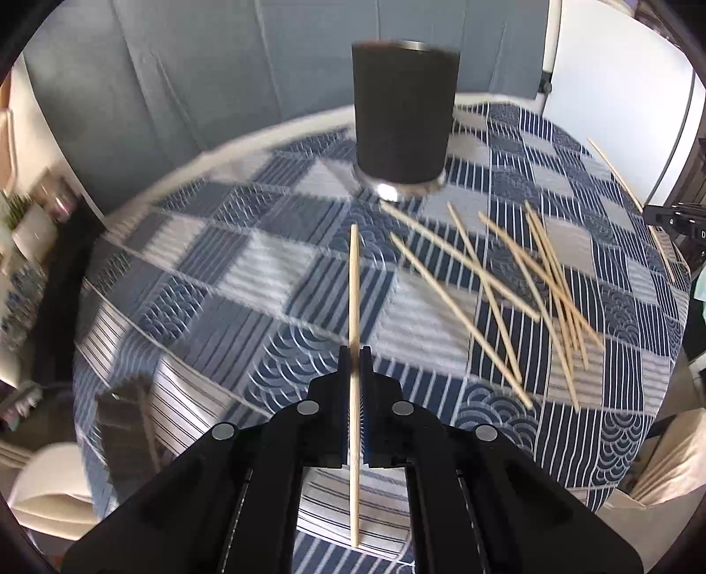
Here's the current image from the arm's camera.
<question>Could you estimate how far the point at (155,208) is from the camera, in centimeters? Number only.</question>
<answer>31.8</answer>
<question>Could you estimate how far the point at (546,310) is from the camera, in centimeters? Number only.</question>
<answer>19.6</answer>
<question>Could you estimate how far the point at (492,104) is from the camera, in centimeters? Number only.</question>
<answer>41.9</answer>
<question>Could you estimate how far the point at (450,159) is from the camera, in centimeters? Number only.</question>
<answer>32.9</answer>
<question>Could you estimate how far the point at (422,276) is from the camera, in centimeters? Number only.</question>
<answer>22.6</answer>
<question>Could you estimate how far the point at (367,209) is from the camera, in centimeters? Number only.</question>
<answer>27.5</answer>
